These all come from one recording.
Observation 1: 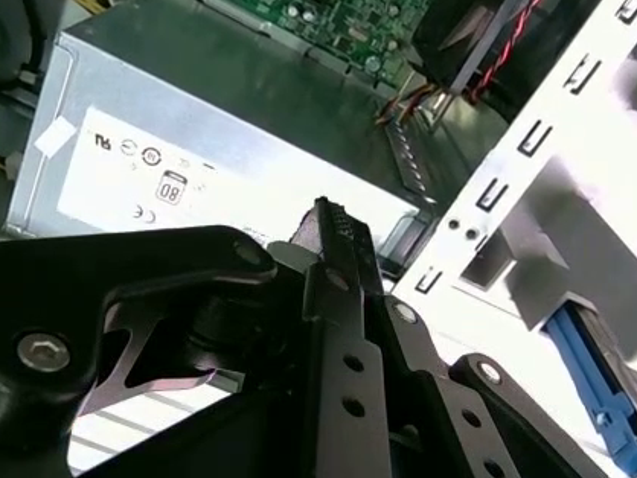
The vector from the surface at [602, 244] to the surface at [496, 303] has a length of 10.2 centimetres.
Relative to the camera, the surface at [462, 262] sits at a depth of 21.3 centimetres.
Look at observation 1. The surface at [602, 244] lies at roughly 33.8 centimetres from the camera.
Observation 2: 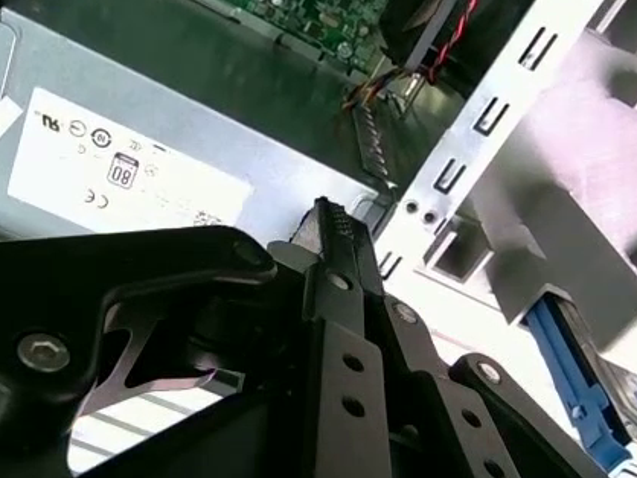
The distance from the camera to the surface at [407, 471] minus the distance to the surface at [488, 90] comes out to -9.6 centimetres.
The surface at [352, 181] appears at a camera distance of 20.9 centimetres.
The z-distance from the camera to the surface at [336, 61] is 33.5 centimetres.
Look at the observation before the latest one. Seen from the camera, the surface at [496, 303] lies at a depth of 42.5 centimetres.
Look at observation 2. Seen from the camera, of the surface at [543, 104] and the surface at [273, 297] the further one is the surface at [543, 104].
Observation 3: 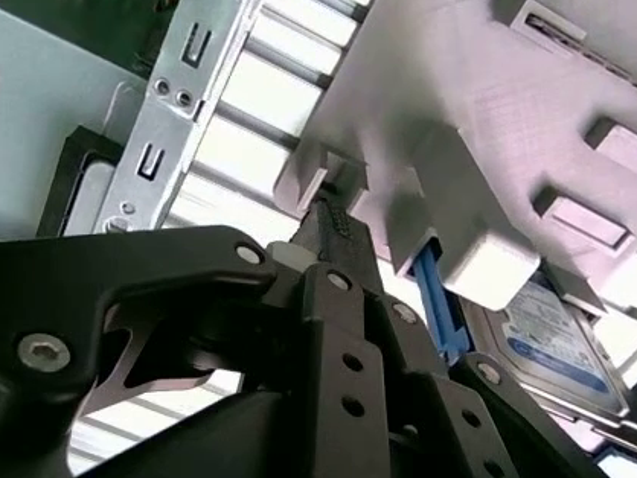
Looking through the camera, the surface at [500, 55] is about 32.9 centimetres away.
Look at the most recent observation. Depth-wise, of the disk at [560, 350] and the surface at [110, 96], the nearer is the surface at [110, 96].
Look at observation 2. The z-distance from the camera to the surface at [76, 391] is 6.9 centimetres.
